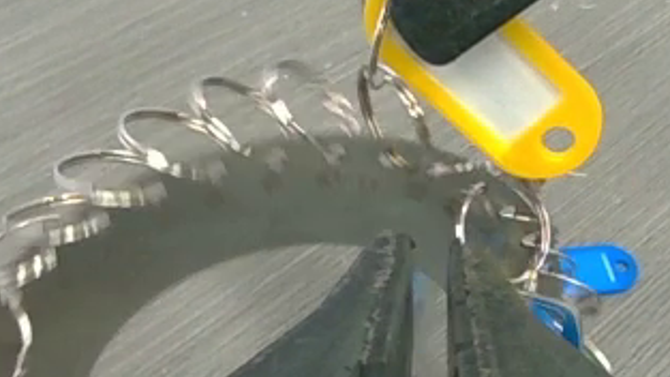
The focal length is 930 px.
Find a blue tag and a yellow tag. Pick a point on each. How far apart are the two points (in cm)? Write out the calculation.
Blue tag: pixel (598, 262), depth: about 36.8 cm
Yellow tag: pixel (508, 91), depth: about 15.8 cm
Difference in the image plane: about 7.5 cm
Depth difference = 36.8 - 15.8 = 21.0 cm
Straight-line distance = sqrt(difference in the image plane^2 + depth difference^2) = sqrt(7.5^2 + 21.0^2) = 22.3 cm
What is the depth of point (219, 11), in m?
0.49
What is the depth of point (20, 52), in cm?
46.5
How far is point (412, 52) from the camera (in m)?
0.15
